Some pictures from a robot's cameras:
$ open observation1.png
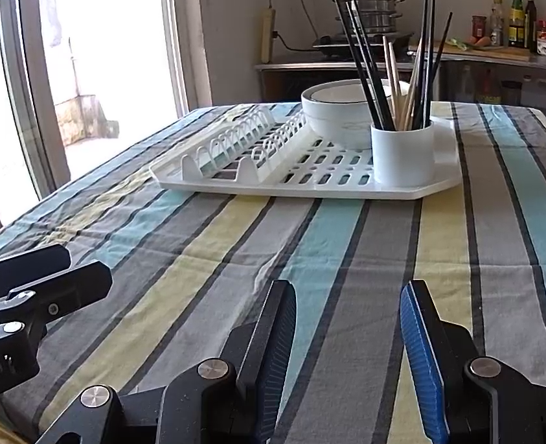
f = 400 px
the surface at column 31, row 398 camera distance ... 0.2m.
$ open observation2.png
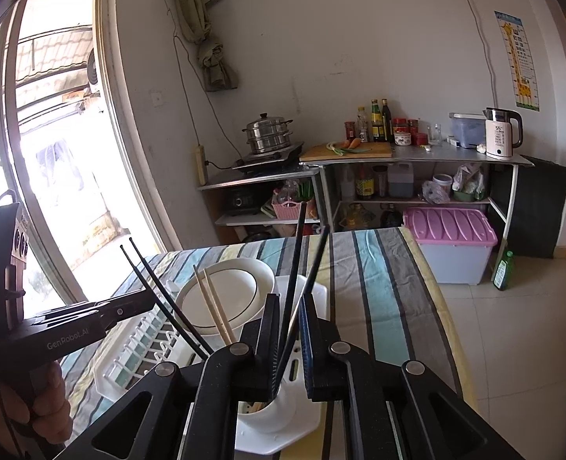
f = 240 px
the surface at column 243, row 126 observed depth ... 1.6m.
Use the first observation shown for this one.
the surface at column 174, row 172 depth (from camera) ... 0.5m.
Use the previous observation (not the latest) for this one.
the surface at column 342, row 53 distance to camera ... 1.4m.
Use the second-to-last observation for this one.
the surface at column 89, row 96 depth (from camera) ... 3.2m.
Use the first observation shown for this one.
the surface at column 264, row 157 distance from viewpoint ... 0.5m.
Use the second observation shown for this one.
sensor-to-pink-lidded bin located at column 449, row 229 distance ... 1.0m.
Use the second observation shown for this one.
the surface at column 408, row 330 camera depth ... 0.3m.
